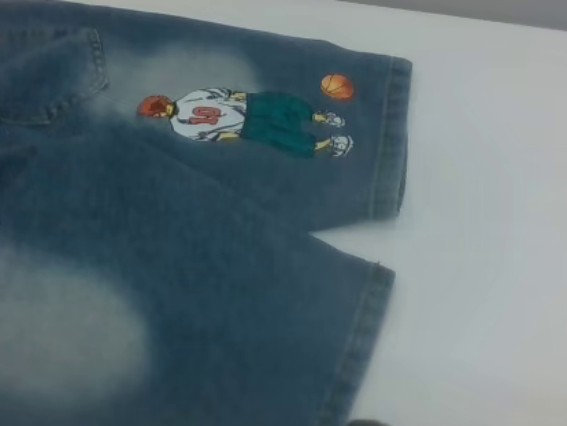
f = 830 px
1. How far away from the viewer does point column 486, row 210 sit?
About 62.0 centimeters.
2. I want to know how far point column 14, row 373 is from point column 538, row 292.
About 34.7 centimeters.
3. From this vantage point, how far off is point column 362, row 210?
About 60.6 centimeters.
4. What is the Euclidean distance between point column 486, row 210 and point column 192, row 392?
About 26.1 centimeters.
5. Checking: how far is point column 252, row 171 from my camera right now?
About 62.9 centimeters.
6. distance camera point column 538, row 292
About 57.1 centimeters.
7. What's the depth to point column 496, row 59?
About 73.6 centimeters.
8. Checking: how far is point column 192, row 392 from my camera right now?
About 50.0 centimeters.
